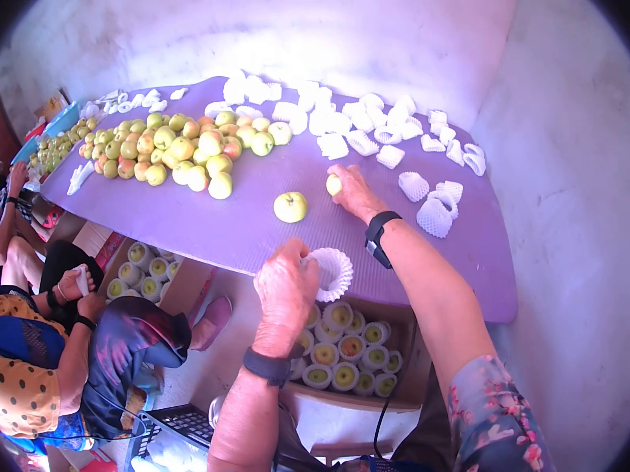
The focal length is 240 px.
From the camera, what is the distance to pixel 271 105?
765 millimetres

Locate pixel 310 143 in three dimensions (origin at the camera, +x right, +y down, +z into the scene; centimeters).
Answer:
(-1.2, -25.3, 62.9)

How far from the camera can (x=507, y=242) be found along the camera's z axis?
0.489 meters

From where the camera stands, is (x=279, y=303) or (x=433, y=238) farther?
(x=433, y=238)

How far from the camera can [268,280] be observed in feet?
0.931

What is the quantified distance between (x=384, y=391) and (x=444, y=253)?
0.461 metres

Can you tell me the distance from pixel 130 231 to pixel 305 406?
2.297ft

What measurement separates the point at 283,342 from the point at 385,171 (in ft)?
1.615

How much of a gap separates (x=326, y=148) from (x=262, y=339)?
49.9 centimetres

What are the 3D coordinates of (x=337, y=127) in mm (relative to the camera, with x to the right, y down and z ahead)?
(66, -312, 645)

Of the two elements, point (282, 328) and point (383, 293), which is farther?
point (383, 293)

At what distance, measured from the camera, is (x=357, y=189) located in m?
0.426

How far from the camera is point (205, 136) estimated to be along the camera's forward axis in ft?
1.578

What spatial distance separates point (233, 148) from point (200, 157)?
8.6 cm

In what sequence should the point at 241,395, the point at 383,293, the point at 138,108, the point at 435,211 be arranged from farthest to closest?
the point at 138,108
the point at 435,211
the point at 383,293
the point at 241,395

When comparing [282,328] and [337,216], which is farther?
[337,216]

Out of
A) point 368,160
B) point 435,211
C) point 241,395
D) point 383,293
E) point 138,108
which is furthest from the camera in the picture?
point 138,108

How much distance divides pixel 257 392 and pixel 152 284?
25.24 inches

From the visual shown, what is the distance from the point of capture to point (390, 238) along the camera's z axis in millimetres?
334

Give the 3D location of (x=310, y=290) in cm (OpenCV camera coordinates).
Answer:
(-0.5, 6.4, 28.4)

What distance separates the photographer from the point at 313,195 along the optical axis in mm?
531

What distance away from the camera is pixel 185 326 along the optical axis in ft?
1.706

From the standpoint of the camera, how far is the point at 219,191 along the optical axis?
0.499m
